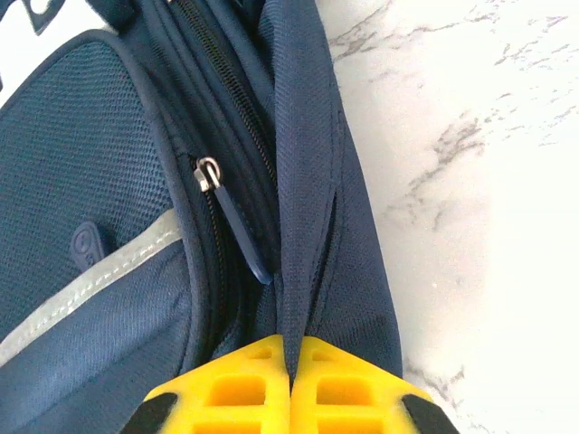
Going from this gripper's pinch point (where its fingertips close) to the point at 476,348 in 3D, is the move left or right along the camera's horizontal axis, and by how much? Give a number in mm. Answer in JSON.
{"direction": "right", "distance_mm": 59}

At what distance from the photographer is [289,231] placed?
8.5cm

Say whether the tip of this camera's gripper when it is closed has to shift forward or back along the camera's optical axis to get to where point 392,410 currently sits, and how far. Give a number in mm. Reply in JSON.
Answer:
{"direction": "back", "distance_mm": 34}

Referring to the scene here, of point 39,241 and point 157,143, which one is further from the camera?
point 39,241

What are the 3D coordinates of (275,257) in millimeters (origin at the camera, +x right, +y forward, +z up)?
(-4, 106, -11)

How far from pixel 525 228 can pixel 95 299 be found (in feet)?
0.456

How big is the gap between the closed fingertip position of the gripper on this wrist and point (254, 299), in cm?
2.3

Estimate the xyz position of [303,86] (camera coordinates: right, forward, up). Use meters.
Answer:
(0.004, 0.095, 0.036)

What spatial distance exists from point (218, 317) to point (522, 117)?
117 mm

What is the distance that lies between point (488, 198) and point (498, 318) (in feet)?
0.128

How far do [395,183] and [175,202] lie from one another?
79mm

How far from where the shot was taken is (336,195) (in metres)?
0.106

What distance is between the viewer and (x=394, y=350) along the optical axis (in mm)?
110

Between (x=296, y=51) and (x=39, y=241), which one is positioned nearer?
(x=296, y=51)

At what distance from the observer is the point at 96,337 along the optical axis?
4.38 inches

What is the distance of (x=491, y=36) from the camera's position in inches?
4.88

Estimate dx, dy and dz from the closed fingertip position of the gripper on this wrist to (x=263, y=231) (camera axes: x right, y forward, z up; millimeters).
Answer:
(-8, 14, 32)

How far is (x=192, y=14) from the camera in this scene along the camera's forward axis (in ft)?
0.404

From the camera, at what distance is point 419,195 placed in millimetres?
129

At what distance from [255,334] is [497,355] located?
0.249ft

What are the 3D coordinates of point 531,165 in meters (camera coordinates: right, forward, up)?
(0.078, 0.114, 0.018)

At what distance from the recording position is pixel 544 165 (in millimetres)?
112

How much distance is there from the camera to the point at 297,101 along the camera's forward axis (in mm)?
92

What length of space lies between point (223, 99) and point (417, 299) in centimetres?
9.4

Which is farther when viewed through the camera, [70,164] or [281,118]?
[70,164]
